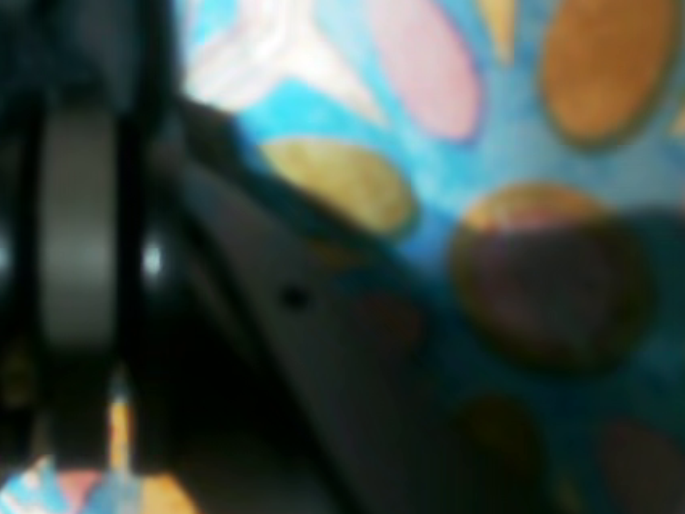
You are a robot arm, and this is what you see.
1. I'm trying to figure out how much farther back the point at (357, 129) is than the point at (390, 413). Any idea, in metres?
0.029 m
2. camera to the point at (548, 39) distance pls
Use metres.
0.085 m
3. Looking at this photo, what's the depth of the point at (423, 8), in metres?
0.090 m
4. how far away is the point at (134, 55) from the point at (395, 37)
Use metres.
0.030 m
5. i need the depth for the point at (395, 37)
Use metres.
0.092 m
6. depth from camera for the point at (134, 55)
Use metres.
0.100 m
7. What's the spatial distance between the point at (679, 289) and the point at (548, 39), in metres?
0.024 m
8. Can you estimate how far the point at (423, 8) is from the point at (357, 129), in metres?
0.015 m
